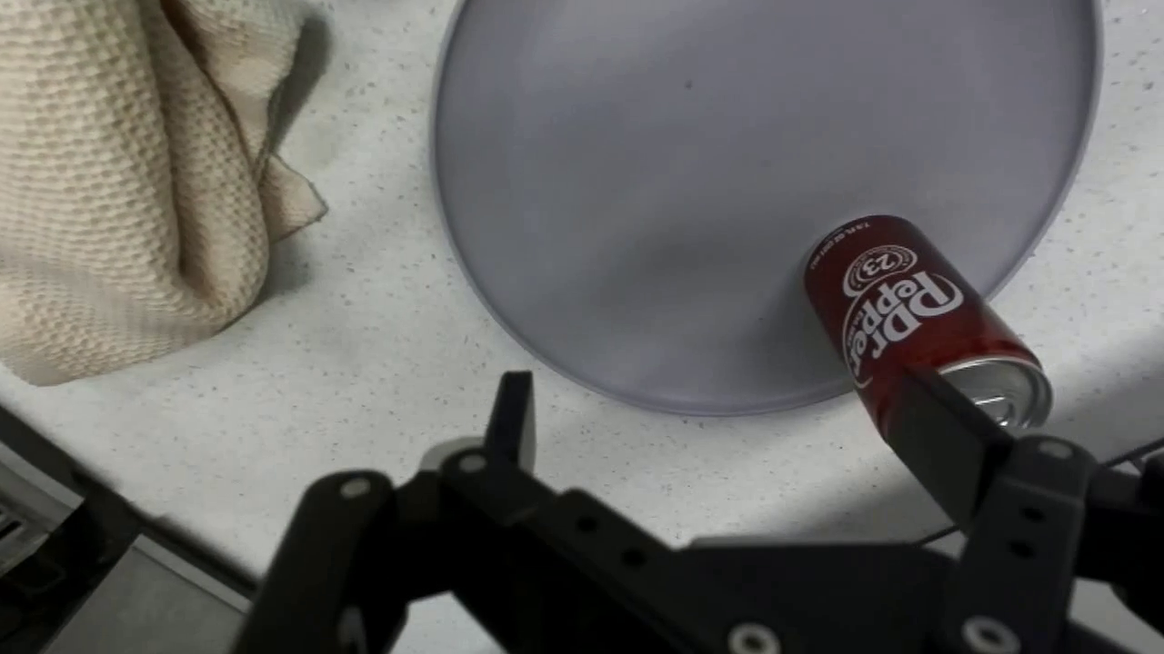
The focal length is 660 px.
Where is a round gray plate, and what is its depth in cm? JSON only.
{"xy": [668, 133], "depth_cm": 27.9}
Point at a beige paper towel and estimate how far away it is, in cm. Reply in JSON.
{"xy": [151, 198], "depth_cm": 23.6}
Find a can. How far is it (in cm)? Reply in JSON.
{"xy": [907, 319], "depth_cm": 24.0}
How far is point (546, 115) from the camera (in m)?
0.275
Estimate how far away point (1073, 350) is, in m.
0.344
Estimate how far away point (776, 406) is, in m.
0.350
